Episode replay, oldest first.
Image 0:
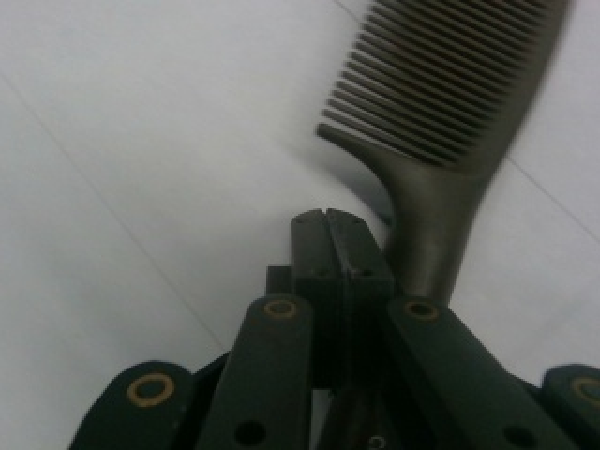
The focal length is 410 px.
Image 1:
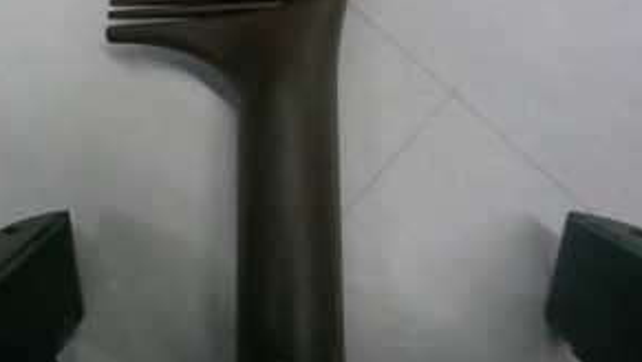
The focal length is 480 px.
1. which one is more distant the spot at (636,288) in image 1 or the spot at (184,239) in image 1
Between the spot at (636,288) in image 1 and the spot at (184,239) in image 1, the object deeper in the scene is the spot at (184,239) in image 1.
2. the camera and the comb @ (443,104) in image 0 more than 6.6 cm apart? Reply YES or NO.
YES
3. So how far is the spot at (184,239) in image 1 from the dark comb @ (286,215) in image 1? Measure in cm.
The actual distance between the spot at (184,239) in image 1 and the dark comb @ (286,215) in image 1 is close to 2.6 cm.
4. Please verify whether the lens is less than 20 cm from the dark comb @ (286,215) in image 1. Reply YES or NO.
YES
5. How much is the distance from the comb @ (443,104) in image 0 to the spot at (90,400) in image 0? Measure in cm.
The Euclidean distance from the comb @ (443,104) in image 0 to the spot at (90,400) in image 0 measures 12.2 cm.
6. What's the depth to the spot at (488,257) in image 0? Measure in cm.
In camera coordinates, the spot at (488,257) in image 0 has a depth of 10.8 cm.
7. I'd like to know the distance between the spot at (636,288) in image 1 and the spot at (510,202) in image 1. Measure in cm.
Going straight from the spot at (636,288) in image 1 to the spot at (510,202) in image 1 covers 3.4 cm.
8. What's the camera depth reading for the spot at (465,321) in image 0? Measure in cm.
The spot at (465,321) in image 0 sits 10.7 cm from the camera.
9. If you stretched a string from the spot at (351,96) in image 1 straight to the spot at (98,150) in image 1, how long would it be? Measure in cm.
The vector from the spot at (351,96) in image 1 to the spot at (98,150) in image 1 has a length of 5.4 cm.
